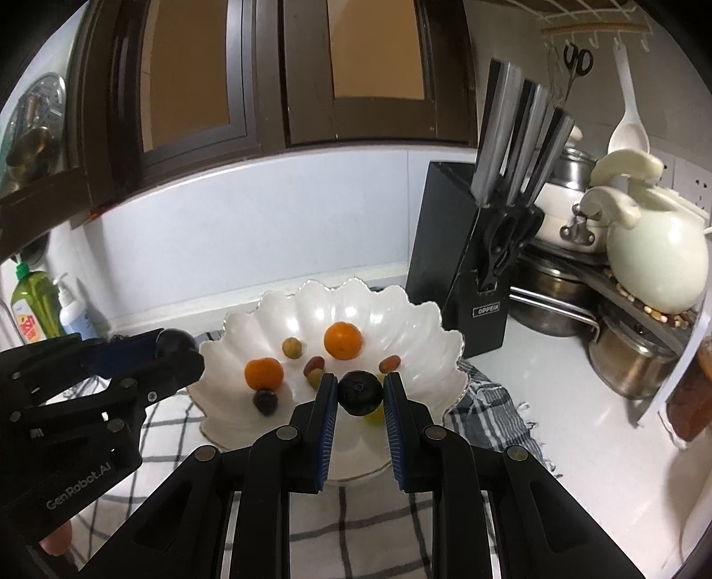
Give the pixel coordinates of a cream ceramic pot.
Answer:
(654, 254)

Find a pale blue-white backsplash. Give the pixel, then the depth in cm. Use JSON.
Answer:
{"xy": [249, 227], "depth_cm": 36.7}

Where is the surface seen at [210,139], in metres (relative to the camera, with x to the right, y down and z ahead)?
(-0.283, -0.316, 0.392)

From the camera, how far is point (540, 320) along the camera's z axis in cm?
35.4

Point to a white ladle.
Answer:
(629, 124)

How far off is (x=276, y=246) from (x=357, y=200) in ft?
0.46

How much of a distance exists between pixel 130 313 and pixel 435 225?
20.45 inches

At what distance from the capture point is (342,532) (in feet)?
0.55

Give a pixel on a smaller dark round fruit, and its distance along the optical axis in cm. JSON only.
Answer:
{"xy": [360, 392], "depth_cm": 12.0}

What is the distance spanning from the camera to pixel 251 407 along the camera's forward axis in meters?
0.27

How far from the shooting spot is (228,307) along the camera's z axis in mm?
404

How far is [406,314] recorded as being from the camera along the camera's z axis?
13.49 inches

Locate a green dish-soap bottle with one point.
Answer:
(31, 303)

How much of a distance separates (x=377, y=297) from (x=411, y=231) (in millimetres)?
144

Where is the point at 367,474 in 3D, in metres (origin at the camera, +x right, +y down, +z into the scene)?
(0.005, 0.108, 0.154)

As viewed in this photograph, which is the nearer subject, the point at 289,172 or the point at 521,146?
the point at 521,146

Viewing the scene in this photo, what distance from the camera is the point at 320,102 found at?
34.9 centimetres

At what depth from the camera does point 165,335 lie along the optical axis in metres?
0.12

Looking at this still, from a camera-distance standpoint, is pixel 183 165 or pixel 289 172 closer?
pixel 289 172

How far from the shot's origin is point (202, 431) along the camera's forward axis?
6.92 inches

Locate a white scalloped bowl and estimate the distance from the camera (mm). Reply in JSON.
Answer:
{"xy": [413, 321], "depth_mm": 332}

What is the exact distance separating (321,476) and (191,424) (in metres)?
0.28

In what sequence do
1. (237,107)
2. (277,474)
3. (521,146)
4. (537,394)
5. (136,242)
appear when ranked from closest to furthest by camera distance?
(277,474) < (521,146) < (537,394) < (136,242) < (237,107)
